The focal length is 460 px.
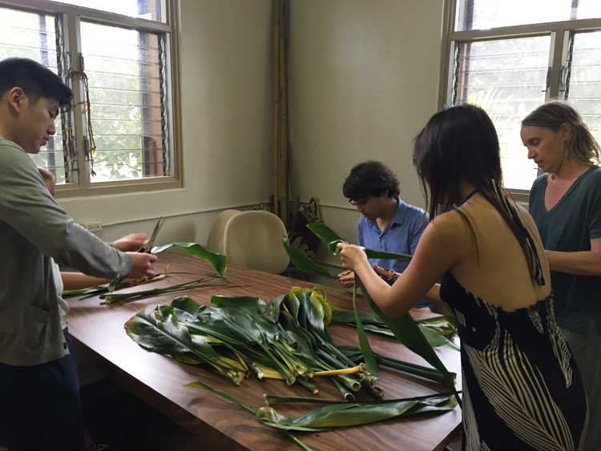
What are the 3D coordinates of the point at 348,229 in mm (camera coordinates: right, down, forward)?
(387, 32, 3678)

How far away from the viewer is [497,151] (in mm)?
1047

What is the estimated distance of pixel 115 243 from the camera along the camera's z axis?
5.89ft

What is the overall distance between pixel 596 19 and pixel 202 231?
9.14 ft

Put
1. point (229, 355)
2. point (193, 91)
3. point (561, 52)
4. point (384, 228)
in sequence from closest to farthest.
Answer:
point (229, 355)
point (384, 228)
point (561, 52)
point (193, 91)

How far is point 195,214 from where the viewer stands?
3352 millimetres

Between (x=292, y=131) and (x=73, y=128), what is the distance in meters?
1.81

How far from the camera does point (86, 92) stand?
273 cm

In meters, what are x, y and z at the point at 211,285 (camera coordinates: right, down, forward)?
(-0.40, 0.27, 2.08)

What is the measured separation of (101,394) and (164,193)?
4.28 feet

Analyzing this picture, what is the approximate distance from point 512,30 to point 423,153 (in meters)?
2.29

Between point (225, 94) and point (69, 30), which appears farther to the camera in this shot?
point (225, 94)

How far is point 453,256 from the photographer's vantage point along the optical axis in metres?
0.99

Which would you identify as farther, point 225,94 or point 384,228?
point 225,94

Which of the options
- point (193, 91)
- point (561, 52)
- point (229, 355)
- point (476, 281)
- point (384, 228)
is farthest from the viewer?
point (193, 91)

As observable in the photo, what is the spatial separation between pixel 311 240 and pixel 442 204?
104 inches

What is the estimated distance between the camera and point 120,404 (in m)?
2.52

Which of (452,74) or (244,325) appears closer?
(244,325)

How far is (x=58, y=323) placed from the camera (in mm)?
1289

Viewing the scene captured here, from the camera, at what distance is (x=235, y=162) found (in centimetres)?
364

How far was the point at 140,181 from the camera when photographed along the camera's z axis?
10.0 feet

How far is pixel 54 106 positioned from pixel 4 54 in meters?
1.50

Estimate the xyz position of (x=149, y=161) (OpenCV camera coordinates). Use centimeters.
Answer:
(-104, -44, 317)
